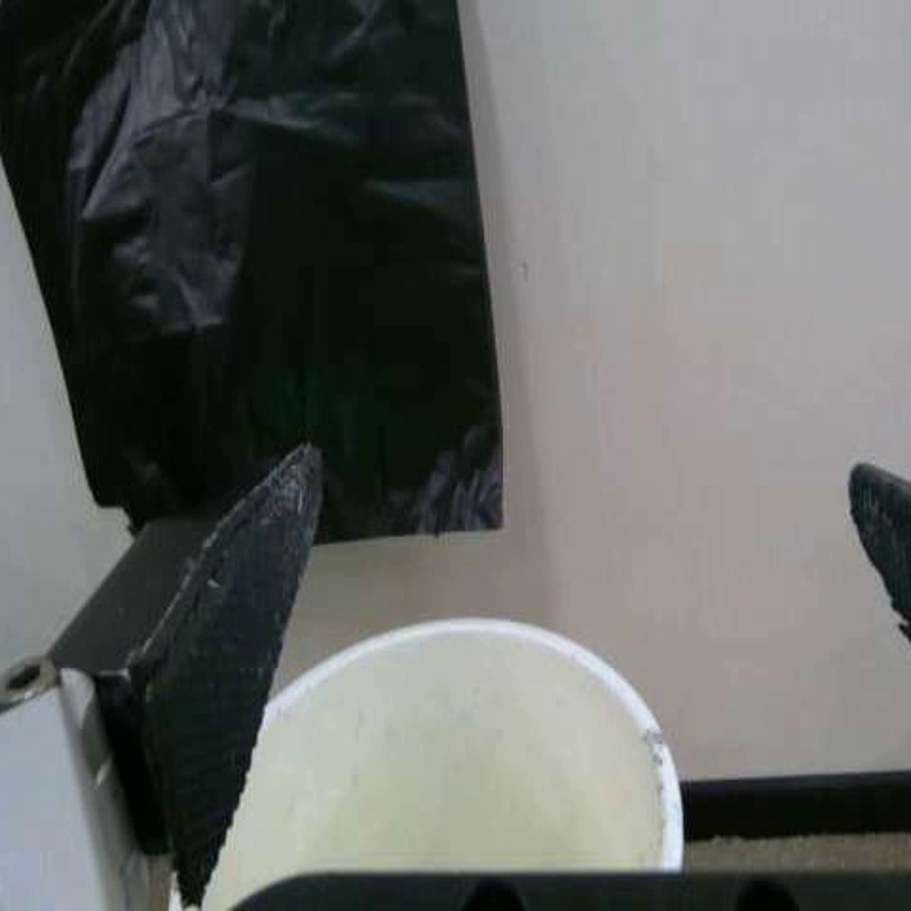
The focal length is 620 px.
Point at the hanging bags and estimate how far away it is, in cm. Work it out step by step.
Position in the image: (247, 245)
Edges: (38, 284), (482, 239)
Size in the image = √((482 − 38)² + (284 − 239)²) = 446 px
Real size ≈ 32.8 cm
Distance = focal length × real size ÷ size in the image = 620 × 32.8 ÷ 446 = 45.6 cm
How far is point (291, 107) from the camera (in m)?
0.399
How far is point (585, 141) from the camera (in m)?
0.462
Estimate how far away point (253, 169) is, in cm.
41.7
